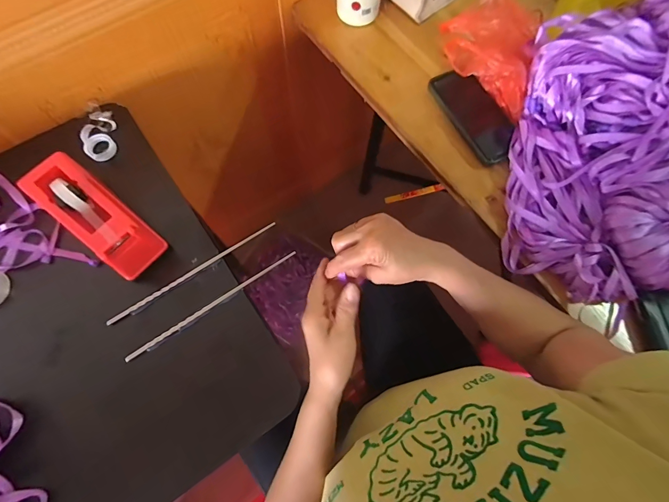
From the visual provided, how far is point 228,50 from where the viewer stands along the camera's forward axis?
587 mm

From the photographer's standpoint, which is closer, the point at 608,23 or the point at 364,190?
the point at 608,23

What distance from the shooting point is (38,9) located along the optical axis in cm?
39.8

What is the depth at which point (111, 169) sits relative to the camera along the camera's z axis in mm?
470

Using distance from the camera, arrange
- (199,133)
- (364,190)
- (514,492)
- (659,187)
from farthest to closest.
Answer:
(364,190)
(199,133)
(659,187)
(514,492)

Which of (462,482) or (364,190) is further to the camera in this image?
(364,190)

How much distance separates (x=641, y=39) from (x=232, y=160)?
0.760 meters

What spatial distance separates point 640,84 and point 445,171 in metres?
0.243

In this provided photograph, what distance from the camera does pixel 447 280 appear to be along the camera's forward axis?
38.8 centimetres

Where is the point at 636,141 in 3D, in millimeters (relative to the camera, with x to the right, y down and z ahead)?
(376, -136, 419)

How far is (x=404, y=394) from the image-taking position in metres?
0.380

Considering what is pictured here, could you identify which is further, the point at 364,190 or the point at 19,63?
the point at 364,190

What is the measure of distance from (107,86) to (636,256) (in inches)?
29.88

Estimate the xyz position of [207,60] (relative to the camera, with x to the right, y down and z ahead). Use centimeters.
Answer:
(-22.0, -32.9, 58.2)

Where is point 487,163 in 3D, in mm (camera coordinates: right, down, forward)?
(224, -128, 493)

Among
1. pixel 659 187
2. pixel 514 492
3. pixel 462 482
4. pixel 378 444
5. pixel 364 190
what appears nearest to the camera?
pixel 514 492

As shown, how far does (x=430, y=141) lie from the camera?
1.660 ft

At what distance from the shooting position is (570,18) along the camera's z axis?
45.5cm

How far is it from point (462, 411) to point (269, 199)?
797 mm

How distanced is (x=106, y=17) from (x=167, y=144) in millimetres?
240

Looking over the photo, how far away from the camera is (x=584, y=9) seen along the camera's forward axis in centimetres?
53.6

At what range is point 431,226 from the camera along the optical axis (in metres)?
1.346

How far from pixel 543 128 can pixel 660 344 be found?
0.316 meters
